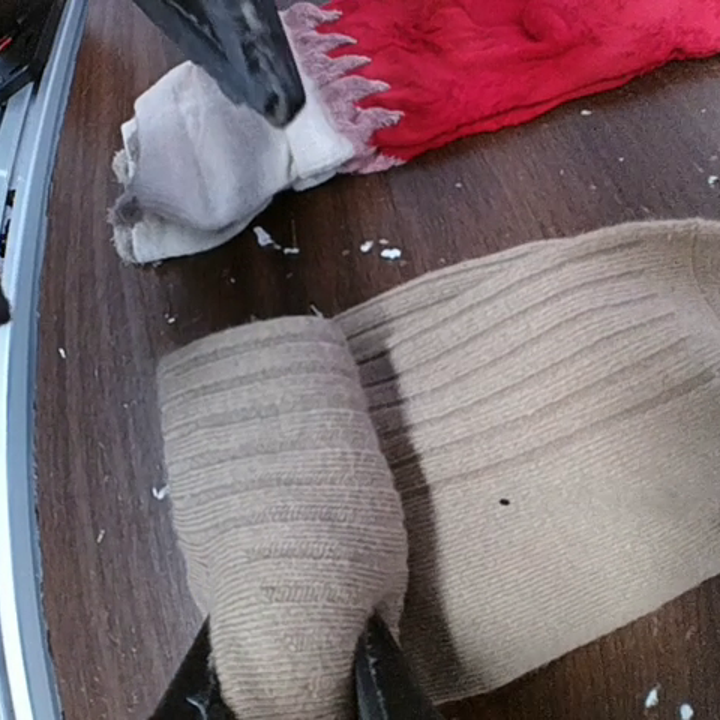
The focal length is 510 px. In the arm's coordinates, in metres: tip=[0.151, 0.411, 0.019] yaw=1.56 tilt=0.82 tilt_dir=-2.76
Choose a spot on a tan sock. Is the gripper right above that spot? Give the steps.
Tan sock: pixel (561, 389)
Where the gripper would land: (316, 620)
Error right in the image ~ 0.057 m
Error up in the image ~ 0.045 m
Image right, in the arm's axes = (cos(yaw), sin(yaw)) = (cos(1.56), sin(1.56)) = (0.011, 1.000)
Image up, in the arm's axes = (-sin(yaw), cos(yaw)) = (-1.000, 0.011)
Move = error right * image right + error up * image up = 0.057 * (0.011, 1.000) + 0.045 * (-1.000, 0.011) = (-0.044, 0.057) m
Target = tip + move = (0.151, 0.411) + (-0.044, 0.057) = (0.107, 0.468) m
Distance to move = sqrt((-0.044)**2 + 0.057**2) = 0.072 m
Lined up (within 0.02 m)? 0.072 >= 0.02, so no
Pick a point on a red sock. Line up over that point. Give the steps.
Red sock: pixel (465, 66)
Where the gripper would land: (316, 620)
Error right in the image ~ 0.055 m
Error up in the image ~ 0.139 m
Image right, in the arm's axes = (cos(yaw), sin(yaw)) = (cos(1.56), sin(1.56)) = (0.011, 1.000)
Image up, in the arm's axes = (-sin(yaw), cos(yaw)) = (-1.000, 0.011)
Move = error right * image right + error up * image up = 0.055 * (0.011, 1.000) + 0.139 * (-1.000, 0.011) = (-0.138, 0.057) m
Target = tip + move = (0.151, 0.411) + (-0.138, 0.057) = (0.013, 0.468) m
Distance to move = sqrt((-0.138)**2 + 0.057**2) = 0.149 m
Lined up before the move (within 0.02 m)? 0.149 >= 0.02, so no
